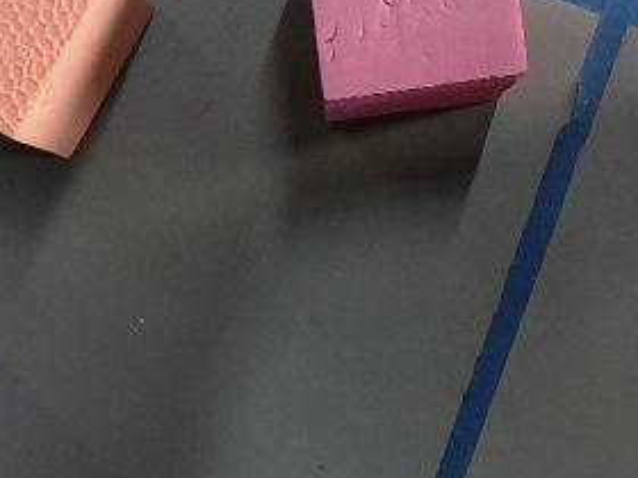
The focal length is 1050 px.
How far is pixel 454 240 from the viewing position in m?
0.36

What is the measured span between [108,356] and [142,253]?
0.04 meters

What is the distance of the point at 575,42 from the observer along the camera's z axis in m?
0.36

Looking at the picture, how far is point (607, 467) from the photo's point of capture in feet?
1.19

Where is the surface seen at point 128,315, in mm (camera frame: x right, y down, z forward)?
(-65, 26, 366)

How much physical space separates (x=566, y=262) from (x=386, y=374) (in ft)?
0.24

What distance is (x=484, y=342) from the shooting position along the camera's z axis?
362mm

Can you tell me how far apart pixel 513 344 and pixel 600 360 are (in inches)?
1.21

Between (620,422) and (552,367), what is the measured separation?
0.03m

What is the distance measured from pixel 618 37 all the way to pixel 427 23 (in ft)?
0.29

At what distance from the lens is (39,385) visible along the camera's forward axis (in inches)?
14.46

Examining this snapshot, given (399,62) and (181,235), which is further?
(181,235)

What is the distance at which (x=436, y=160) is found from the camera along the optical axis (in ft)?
1.19

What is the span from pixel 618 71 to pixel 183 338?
6.93 inches

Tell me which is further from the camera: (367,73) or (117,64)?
(117,64)

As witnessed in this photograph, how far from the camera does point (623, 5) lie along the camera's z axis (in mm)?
361

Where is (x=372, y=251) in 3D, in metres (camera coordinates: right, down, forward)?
(0.019, 0.004, 0.363)

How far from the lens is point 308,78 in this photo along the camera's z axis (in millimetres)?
364

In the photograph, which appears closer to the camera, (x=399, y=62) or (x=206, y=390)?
(x=399, y=62)

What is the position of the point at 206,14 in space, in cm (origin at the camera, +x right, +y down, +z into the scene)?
(-3.8, -7.7, 36.5)

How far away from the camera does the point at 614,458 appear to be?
0.36m
